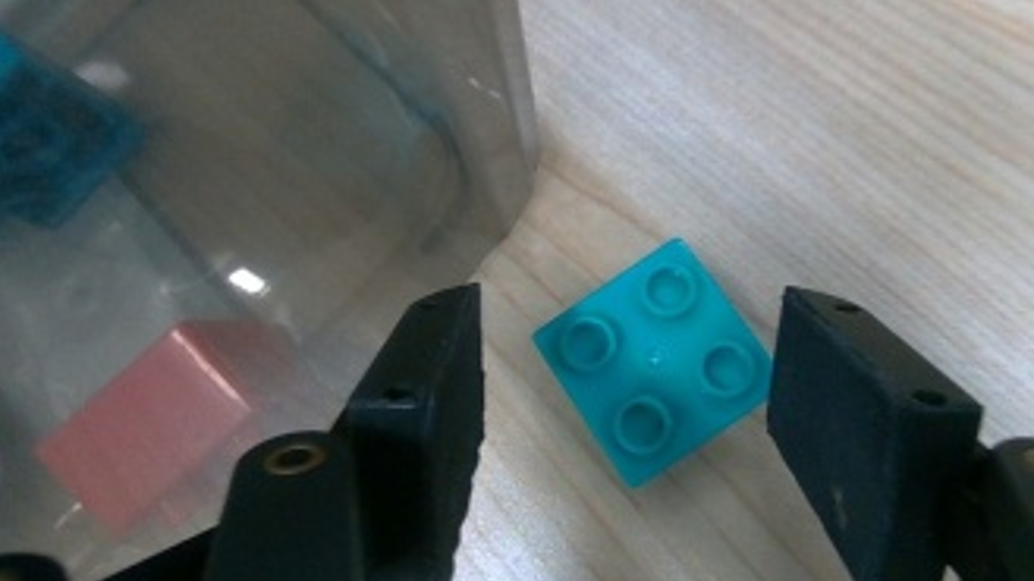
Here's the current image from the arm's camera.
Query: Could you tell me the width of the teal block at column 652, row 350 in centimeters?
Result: 3.1cm
